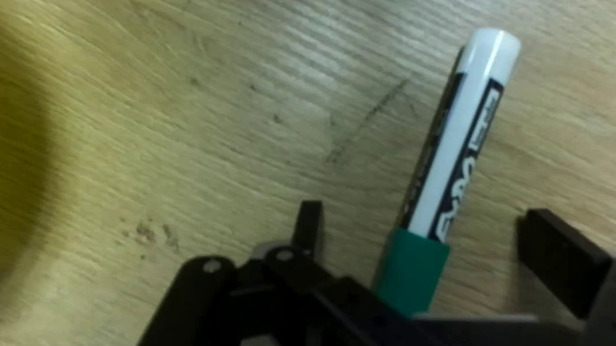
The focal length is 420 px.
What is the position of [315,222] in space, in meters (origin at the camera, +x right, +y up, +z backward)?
(0.003, -0.017, -0.141)

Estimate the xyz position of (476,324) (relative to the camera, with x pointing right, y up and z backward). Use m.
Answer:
(0.038, -0.034, -0.092)

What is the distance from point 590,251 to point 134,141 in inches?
6.30

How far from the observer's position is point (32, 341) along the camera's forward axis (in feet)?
0.553

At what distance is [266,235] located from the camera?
0.161m

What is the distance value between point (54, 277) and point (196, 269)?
0.295ft

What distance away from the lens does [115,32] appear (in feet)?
0.553

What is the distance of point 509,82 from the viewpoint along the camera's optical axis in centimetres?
15.3

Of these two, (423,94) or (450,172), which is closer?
(450,172)

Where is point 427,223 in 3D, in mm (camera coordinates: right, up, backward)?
(39, -17, -137)

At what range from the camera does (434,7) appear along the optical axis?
0.514 ft

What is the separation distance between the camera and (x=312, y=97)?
16.0 cm

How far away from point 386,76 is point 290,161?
4.8cm

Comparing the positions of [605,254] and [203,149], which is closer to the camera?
[605,254]

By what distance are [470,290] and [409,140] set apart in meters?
0.060

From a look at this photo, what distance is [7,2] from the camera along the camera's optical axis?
17.3 cm

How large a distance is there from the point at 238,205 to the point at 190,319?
71 mm

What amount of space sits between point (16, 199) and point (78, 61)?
0.190ft

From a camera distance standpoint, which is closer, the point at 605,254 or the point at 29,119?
the point at 605,254

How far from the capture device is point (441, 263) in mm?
142

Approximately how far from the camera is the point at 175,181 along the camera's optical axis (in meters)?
0.165
